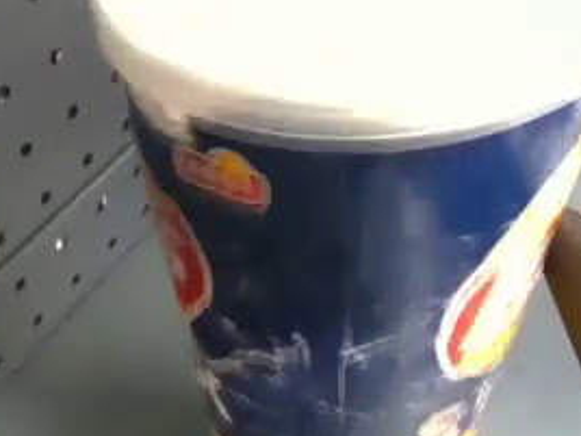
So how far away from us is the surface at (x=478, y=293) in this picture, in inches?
4 inches
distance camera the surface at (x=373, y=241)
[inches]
4 inches
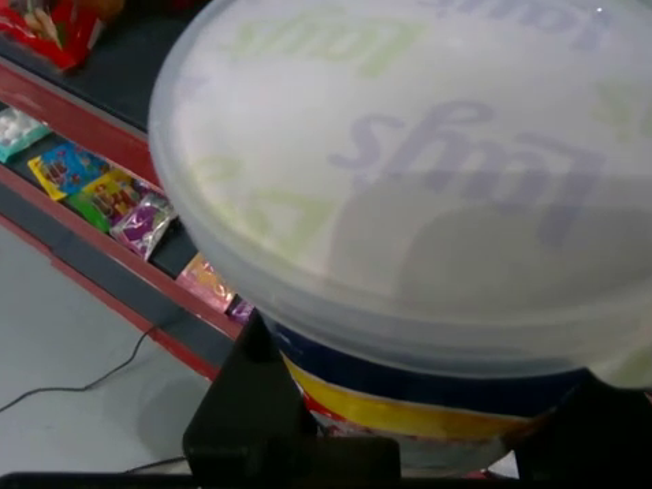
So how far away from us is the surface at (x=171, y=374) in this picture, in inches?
48 inches
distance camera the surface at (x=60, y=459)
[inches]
46 inches
